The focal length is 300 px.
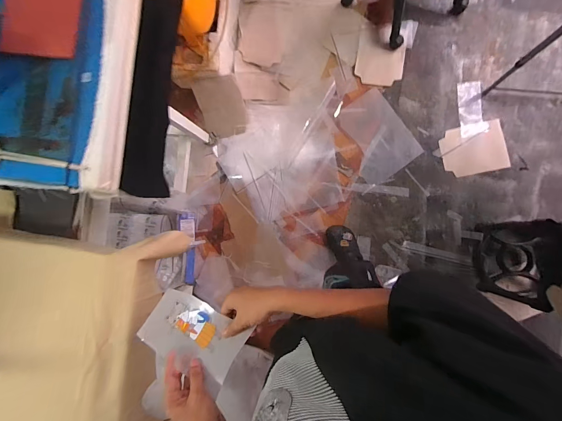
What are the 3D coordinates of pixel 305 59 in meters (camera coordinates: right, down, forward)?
(0.118, -0.715, 1.428)

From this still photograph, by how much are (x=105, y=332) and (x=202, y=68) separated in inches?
43.30

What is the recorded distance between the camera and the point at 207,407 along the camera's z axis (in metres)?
0.464

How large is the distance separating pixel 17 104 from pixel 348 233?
1165 mm

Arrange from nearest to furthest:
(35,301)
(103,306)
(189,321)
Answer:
(189,321), (103,306), (35,301)

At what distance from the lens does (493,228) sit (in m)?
1.272

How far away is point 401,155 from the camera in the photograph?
137.0 cm

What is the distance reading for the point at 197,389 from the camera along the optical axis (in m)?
0.485

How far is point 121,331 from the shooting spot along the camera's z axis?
625mm

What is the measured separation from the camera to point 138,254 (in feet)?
2.053

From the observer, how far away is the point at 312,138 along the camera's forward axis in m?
1.420

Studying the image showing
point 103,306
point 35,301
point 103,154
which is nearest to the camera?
point 103,154

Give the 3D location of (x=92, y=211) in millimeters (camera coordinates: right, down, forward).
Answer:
(-467, 3, 748)

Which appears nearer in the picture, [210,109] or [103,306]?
[103,306]

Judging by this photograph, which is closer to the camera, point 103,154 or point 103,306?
point 103,154

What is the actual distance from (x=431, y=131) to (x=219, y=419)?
1.369m

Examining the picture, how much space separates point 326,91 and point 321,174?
1.248 ft

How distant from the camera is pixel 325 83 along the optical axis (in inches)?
55.02

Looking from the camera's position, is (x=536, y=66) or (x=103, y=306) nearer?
(x=103, y=306)

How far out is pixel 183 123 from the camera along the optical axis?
3.865 ft

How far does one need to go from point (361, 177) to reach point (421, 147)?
291mm

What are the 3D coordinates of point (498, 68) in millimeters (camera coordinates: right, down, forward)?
(969, -630, 1345)

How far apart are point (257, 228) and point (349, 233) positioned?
1.415 ft
